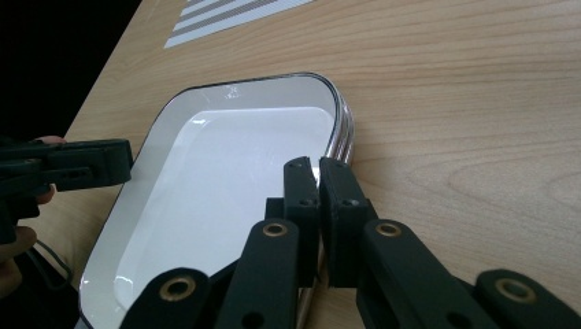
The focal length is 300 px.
1. How far away does the surface at column 415, row 170 sit from the point where this was shot? Measure in cm. Roughly is fine.
~13 centimetres
2. Which is closer to the camera if you compare the surface at column 229, row 230 and the surface at column 496, row 55?
the surface at column 496, row 55
3. Which is the closer of the two, the surface at column 496, row 41 or the surface at column 81, row 296?
the surface at column 496, row 41
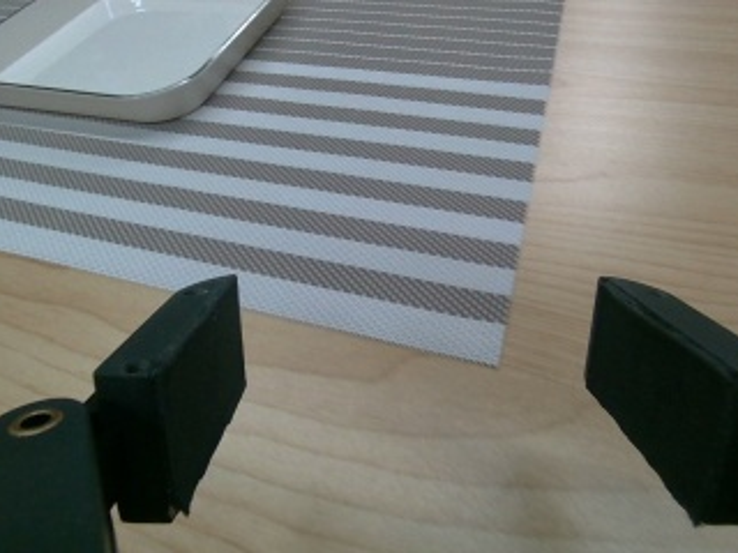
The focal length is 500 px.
4. How far away does the surface at column 215, row 429 sit from the point where this was shot? Measure in cm. Roughly is fine.
~8 centimetres
5. Which is the closer of the two, the surface at column 566, row 226 or the surface at column 360, row 104?
the surface at column 566, row 226
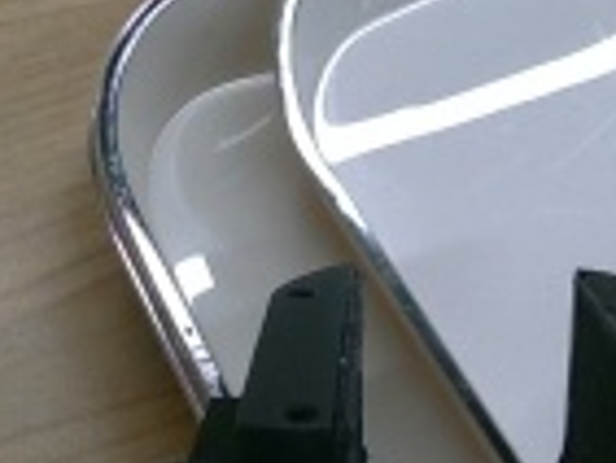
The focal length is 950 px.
6. How far away does the surface at column 312, row 325 sit from the point where this was shot? Measure in cm. Roughly is fine.
~9 centimetres
7. Which is the closer of the two, the surface at column 408, row 386 or the surface at column 146, row 246?
the surface at column 146, row 246
